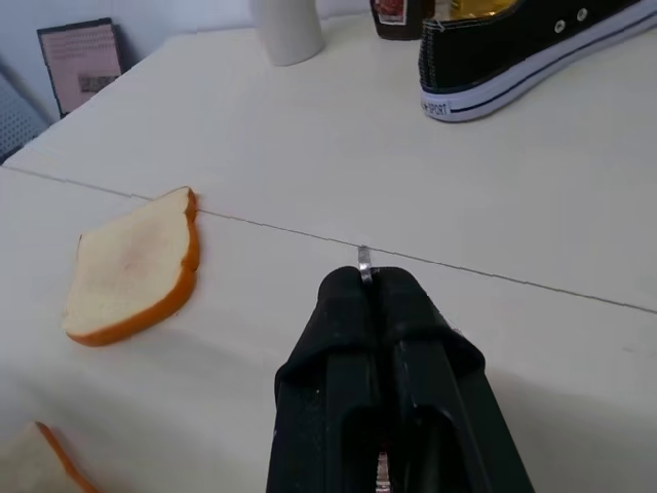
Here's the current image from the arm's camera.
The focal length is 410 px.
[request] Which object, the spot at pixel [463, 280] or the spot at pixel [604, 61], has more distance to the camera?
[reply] the spot at pixel [604, 61]
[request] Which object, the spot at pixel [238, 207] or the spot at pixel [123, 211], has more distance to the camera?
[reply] the spot at pixel [123, 211]
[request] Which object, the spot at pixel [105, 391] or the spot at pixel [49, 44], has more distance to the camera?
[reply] the spot at pixel [49, 44]
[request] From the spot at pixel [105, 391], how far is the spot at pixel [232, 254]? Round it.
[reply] 13 cm
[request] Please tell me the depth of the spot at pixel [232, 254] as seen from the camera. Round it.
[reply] 31 cm
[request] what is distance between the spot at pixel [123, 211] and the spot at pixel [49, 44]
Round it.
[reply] 92 cm
